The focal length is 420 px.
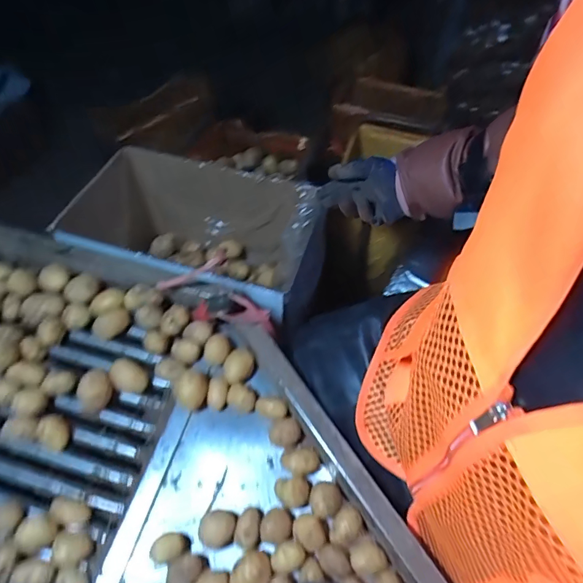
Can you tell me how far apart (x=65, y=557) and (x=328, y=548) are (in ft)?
0.916

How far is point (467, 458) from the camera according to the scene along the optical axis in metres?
0.262

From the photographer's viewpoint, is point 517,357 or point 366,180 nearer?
point 517,357

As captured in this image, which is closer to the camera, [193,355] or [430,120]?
[193,355]

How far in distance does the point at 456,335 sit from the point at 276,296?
36.7 cm

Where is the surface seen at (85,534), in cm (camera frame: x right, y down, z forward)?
(-22.8, 26.9, 46.6)

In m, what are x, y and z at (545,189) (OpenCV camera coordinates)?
(0.122, -0.049, 0.202)

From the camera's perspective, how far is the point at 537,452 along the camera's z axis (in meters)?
0.202

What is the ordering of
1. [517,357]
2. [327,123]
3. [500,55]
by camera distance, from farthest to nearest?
[500,55], [327,123], [517,357]

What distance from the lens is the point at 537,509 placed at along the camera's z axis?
0.688 ft

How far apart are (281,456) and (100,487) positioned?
0.714 feet

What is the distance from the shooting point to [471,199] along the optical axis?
49.8 cm

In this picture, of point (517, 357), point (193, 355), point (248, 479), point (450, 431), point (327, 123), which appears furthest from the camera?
point (327, 123)

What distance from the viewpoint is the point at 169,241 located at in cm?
96.9

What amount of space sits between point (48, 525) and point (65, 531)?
20 mm

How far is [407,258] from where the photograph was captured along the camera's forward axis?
3.177 feet

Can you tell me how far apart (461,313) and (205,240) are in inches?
30.43

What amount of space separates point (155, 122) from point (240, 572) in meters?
0.977

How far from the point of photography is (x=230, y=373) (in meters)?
0.553

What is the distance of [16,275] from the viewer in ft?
1.970

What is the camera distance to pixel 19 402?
51.7 centimetres

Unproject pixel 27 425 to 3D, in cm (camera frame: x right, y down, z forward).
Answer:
(-32.4, 16.4, 51.6)
